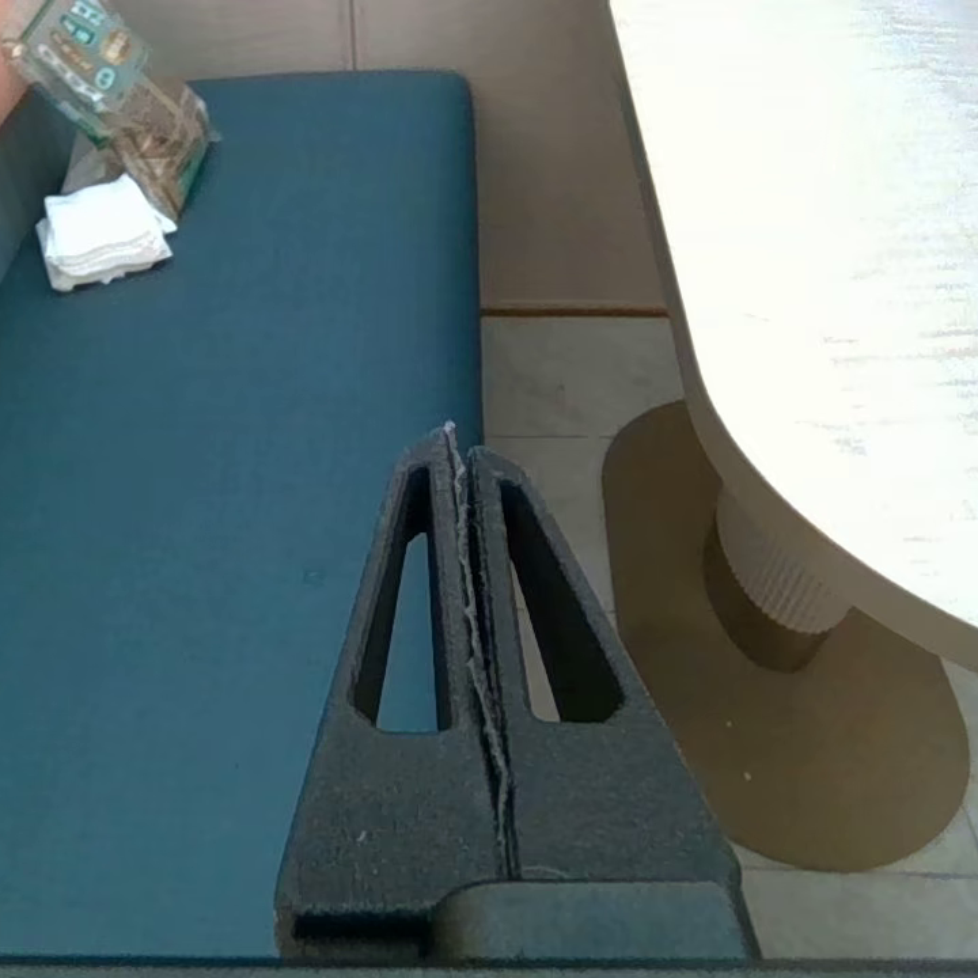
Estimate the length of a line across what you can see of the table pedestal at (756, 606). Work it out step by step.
True size ≈ 76.3 cm
Opposite edges: (652, 412), (893, 861)
Size in the image = sqrt((893 - 652)^2 + (861 - 412)^2) = 510 px
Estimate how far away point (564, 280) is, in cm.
177.2
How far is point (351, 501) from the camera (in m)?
0.789
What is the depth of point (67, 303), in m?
1.020
